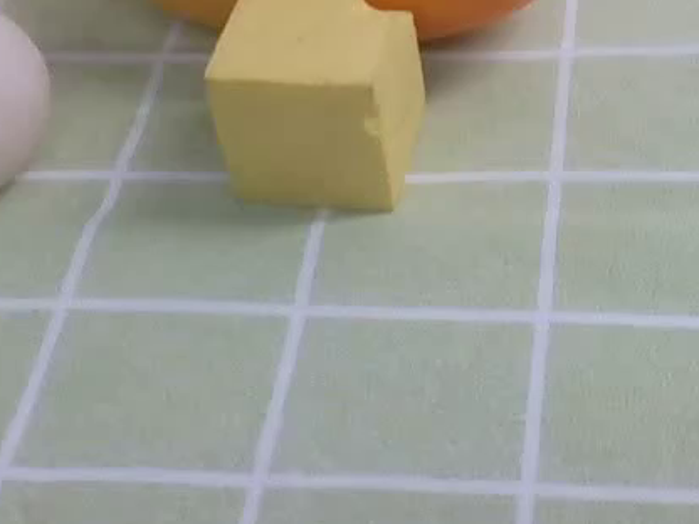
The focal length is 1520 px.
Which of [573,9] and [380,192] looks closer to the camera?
[380,192]

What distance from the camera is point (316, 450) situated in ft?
0.930

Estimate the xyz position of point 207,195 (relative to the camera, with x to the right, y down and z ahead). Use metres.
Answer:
(-0.031, -0.015, 0.335)

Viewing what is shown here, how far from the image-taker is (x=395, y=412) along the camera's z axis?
0.942 ft

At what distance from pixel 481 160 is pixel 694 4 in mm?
72

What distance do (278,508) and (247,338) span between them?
4.1 cm

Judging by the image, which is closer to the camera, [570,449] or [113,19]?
[570,449]

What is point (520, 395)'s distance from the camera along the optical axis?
0.285m

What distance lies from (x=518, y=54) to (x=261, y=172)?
0.072 metres

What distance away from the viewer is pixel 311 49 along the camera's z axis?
0.308 metres

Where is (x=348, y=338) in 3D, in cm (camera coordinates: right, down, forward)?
(0.0, 1.5, 30.1)

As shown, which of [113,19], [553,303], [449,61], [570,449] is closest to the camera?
[570,449]

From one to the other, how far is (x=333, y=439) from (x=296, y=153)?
0.210 ft

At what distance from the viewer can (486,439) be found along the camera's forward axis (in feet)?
0.917

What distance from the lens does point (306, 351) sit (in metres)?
0.300

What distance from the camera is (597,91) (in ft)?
1.115

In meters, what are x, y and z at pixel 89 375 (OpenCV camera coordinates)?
(-0.050, 0.022, 0.304)

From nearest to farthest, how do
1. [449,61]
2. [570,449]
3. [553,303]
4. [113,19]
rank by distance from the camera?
1. [570,449]
2. [553,303]
3. [449,61]
4. [113,19]

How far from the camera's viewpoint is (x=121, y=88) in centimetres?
36.5

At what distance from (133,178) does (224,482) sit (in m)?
0.088

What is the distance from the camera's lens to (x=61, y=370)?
307 mm

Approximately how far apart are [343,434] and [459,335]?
1.22 inches

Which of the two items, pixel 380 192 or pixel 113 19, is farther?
pixel 113 19
